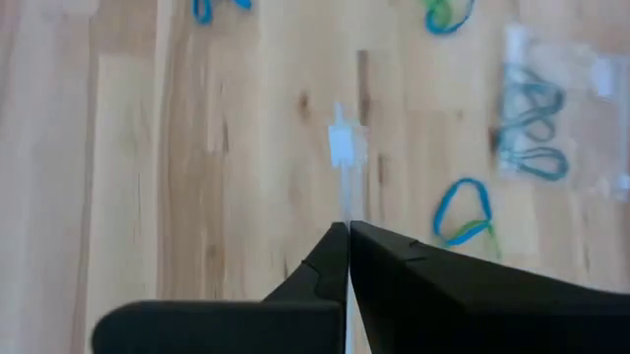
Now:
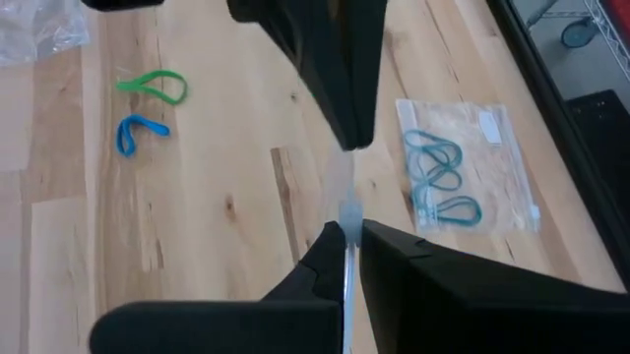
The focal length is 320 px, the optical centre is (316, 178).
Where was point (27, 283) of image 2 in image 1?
[92, 137]
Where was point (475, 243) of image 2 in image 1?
[552, 200]
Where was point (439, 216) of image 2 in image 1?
[521, 164]
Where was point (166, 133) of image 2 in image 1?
[248, 5]
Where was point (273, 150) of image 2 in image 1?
[359, 53]
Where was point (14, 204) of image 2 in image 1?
[82, 51]
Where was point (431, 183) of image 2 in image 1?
[521, 127]
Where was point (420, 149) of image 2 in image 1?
[519, 87]
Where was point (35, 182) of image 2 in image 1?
[104, 32]
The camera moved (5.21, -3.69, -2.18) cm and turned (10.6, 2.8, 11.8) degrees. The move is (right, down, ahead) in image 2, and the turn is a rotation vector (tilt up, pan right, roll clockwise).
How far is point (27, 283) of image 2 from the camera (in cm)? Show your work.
In image 1: (92, 137)
Lens distortion: small
Without the rotation = (92, 137) rotated by (-10.6, -2.8, -11.8) degrees = (69, 246)
Parallax in x = 69 - 27 = 42 px
Pixels from centre = 69 - 316 = -247 px
Depth = (focal length * move right - pixels from centre * move ahead) / parallax = (320 * 5.21 - (-247) * (-2.18)) / 42 = (1667.2 - 538.46) / 42 = 1128.74 / 42 = 26.9 cm
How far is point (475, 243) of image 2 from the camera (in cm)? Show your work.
In image 1: (552, 200)
Lens distortion: small
Without the rotation = (552, 200) rotated by (-10.6, -2.8, -11.8) degrees = (538, 212)
Parallax in x = 538 - 475 = 63 px
Pixels from centre = 538 - 316 = 222 px
Depth = (focal length * move right - pixels from centre * move ahead) / parallax = (320 * 5.21 - 222 * (-2.18)) / 63 = (1667.2 - (-483.96)) / 63 = 2151.16 / 63 = 34.1 cm
